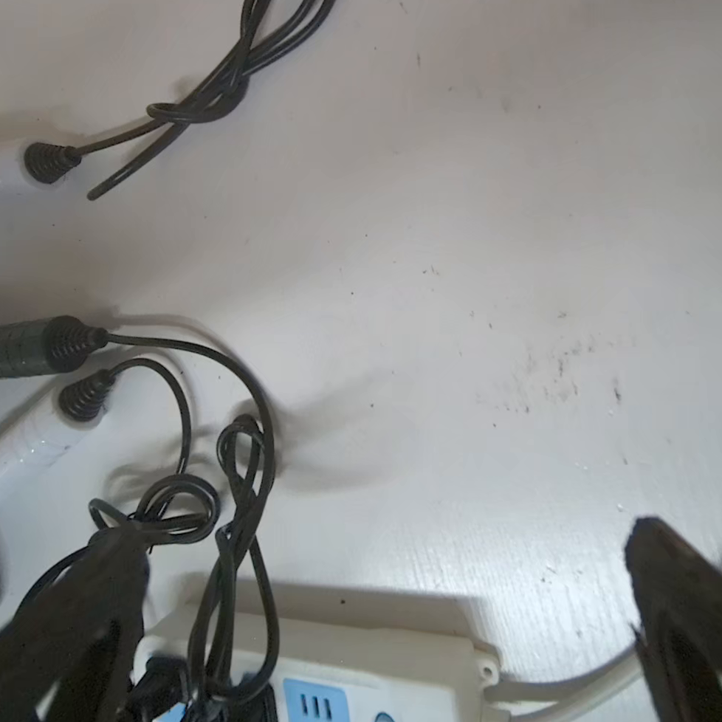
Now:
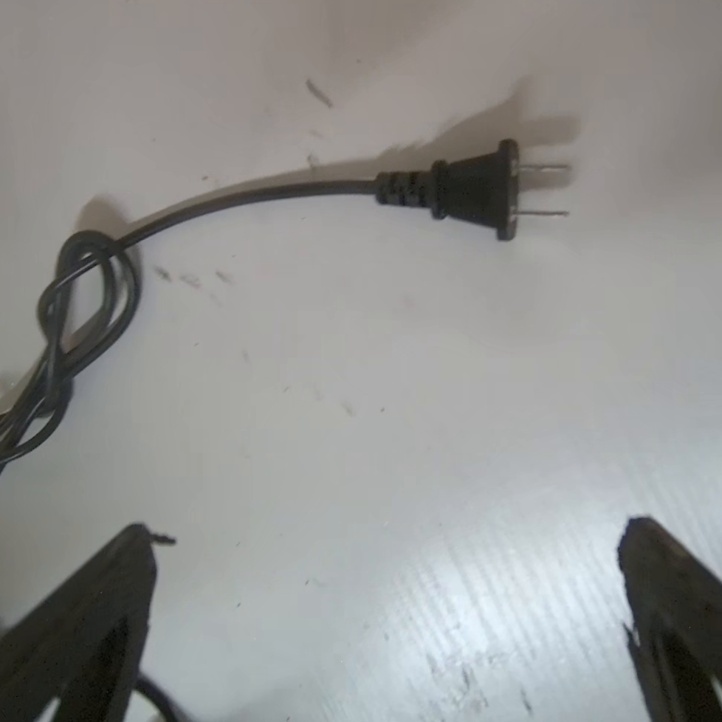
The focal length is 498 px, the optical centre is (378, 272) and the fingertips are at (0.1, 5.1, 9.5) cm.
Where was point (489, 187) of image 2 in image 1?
out of view
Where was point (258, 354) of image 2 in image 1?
[431, 56]
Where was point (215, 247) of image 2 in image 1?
out of view
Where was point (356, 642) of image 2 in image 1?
[458, 329]
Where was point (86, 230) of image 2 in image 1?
out of view
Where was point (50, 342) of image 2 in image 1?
[243, 35]
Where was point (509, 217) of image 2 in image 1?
out of view
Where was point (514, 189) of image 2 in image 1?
out of view
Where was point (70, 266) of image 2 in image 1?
out of view
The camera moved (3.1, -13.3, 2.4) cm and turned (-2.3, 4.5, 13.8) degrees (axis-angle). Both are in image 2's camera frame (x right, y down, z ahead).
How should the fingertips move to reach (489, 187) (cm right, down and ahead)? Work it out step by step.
Match in image 1: out of view, so can't triangulate
Depth by eye ≈ 14.7 cm
Right of the camera = (x − centre x) × depth ÷ focal length = (489 − 378) × 14.7 ÷ 498 = 3.3 cm
Down from the camera = (y − centre y) × depth ÷ focal length = (187 − 272) × 14.7 ÷ 498 = -2.5 cm
Offset = (right, down, depth) − fingertips = (3.3, -2.5, 14.7) − (0.1, 5.1, 9.5) = (3.2, -7.6, 5.2) cm
Is that point where the fingertips would close? no
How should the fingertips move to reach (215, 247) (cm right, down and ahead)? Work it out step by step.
Match in image 1: out of view, so can't triangulate
Depth by eye ≈ 20.0 cm
Right of the camera = (x − centre x) × depth ÷ focal length = (215 − 378) × 20.0 ÷ 498 = -6.5 cm
Down from the camera = (y − centre y) × depth ÷ focal length = (247 − 272) × 20.0 ÷ 498 = -1.0 cm
Offset = (right, down, depth) − fingertips = (-6.5, -1.0, 20.0) − (0.1, 5.1, 9.5) = (-6.6, -6.1, 10.5) cm
Is that point where the fingertips would close? no
